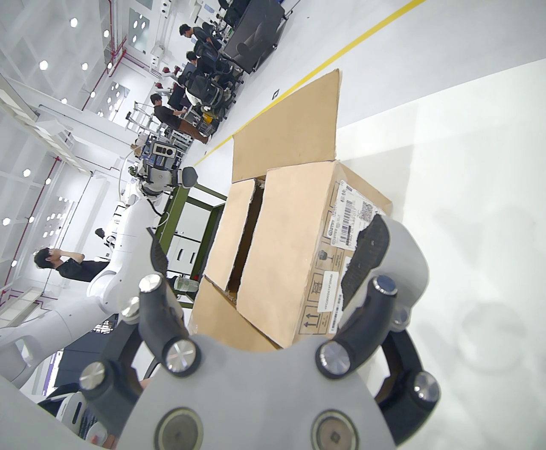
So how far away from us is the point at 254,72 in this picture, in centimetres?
364.3 centimetres

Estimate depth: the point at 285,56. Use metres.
2.779 metres

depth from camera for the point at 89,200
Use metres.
5.651 metres

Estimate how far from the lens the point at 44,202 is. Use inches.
209.8 inches

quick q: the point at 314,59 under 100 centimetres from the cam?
nope

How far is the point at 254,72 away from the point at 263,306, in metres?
4.357 metres

